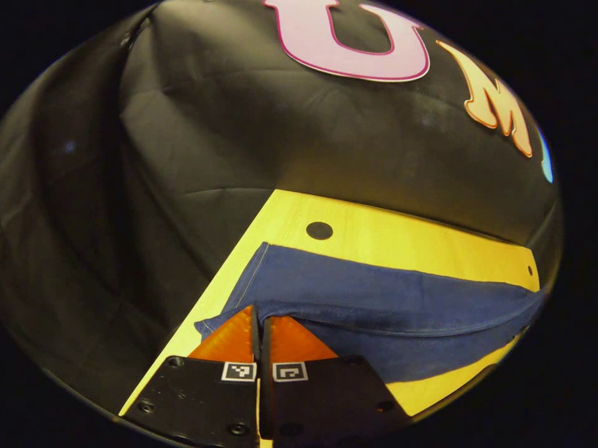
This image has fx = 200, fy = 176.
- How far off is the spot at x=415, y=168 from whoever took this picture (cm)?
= 19.2
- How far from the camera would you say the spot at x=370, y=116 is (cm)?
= 16.2
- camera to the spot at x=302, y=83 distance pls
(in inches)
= 5.9
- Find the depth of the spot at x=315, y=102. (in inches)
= 6.5
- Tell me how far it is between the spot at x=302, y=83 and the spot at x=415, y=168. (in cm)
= 15.7
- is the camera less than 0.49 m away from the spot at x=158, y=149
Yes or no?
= Yes
